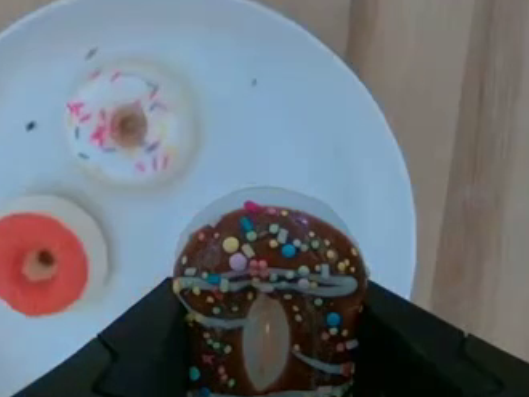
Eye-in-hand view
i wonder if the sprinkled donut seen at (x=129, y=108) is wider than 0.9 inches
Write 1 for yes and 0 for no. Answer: 1
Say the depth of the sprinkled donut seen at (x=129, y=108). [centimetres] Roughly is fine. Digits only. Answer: 19
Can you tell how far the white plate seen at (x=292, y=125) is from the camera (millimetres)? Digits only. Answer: 203
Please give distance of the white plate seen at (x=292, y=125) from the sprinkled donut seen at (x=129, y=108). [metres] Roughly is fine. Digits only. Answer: 0.06
